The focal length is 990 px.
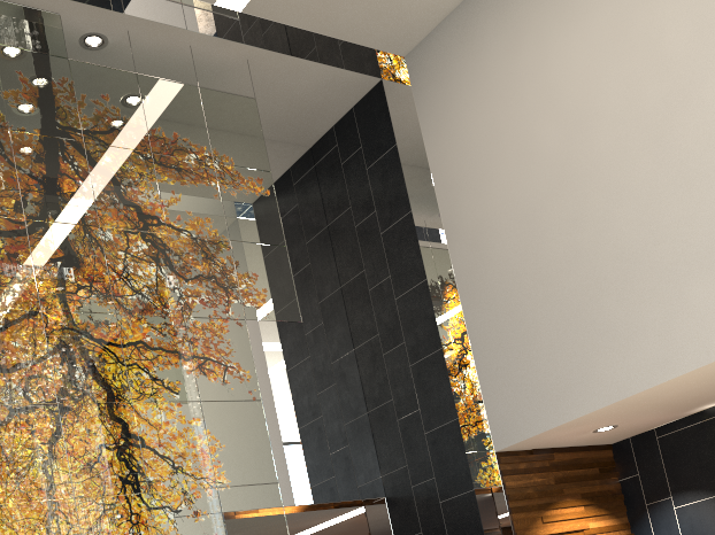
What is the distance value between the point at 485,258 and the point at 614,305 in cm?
125

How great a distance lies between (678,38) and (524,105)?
4.06 feet

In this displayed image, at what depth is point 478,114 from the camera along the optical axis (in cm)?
748

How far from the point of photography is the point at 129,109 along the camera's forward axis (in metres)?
7.03

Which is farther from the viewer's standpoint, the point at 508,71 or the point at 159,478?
the point at 508,71

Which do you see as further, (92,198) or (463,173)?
(463,173)

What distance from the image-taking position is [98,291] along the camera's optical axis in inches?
248

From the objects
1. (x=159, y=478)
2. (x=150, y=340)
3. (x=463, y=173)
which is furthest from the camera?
(x=463, y=173)

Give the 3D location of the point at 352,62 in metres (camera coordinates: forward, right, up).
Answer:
(8.14, -0.02, 1.49)

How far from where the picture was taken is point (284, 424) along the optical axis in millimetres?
7777

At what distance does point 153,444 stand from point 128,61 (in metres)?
2.91

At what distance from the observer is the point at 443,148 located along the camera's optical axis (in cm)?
776

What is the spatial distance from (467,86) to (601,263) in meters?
1.85

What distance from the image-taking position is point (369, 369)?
8.32 meters

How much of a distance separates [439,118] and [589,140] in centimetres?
150

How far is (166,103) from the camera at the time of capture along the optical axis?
723 centimetres

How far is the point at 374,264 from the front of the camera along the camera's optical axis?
329 inches

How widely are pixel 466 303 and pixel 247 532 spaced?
242 centimetres

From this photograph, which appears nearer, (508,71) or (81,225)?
(81,225)

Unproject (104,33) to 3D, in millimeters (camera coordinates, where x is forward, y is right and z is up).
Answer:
(7307, -1658, 1476)

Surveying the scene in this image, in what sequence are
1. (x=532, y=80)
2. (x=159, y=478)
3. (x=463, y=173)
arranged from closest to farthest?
(x=159, y=478)
(x=532, y=80)
(x=463, y=173)

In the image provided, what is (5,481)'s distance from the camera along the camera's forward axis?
215 inches

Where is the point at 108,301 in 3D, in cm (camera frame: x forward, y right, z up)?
(632, -151, -22)
